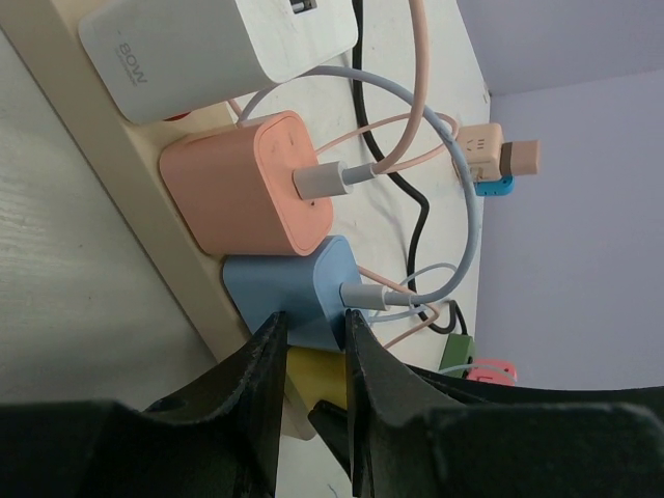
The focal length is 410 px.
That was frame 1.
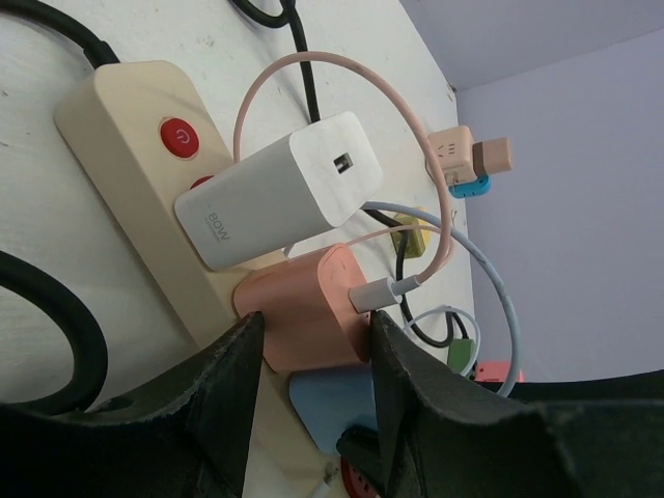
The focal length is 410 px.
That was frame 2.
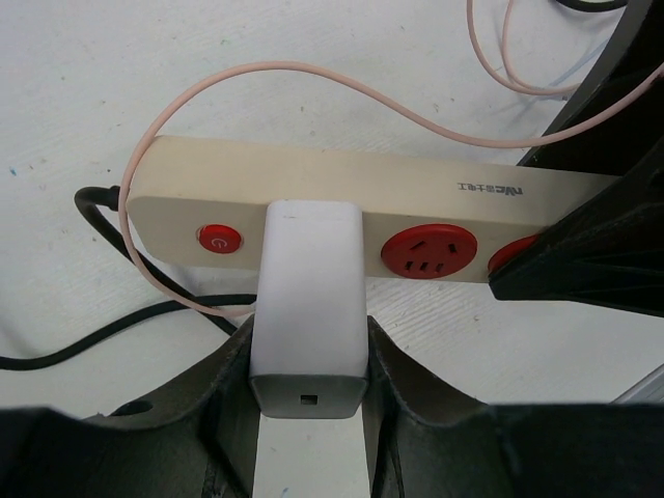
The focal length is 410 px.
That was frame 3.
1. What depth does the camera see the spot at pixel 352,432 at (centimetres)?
27.8
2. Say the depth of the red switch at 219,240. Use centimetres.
14.5
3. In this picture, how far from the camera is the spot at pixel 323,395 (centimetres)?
11.1
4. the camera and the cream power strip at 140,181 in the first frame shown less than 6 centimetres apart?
no
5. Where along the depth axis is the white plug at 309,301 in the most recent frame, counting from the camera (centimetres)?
10.8
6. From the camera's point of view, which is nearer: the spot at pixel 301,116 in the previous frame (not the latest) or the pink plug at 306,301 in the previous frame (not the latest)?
pink plug at 306,301 in the previous frame (not the latest)
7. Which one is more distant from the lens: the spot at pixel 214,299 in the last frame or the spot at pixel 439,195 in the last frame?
spot at pixel 214,299 in the last frame
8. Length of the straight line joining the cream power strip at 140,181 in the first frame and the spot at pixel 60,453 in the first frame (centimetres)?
11.6
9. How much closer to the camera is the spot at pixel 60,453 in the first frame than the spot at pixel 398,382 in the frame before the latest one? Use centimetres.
5.6
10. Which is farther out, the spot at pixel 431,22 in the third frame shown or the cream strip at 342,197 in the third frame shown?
spot at pixel 431,22 in the third frame shown
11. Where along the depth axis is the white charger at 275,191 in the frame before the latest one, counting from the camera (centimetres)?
11.9
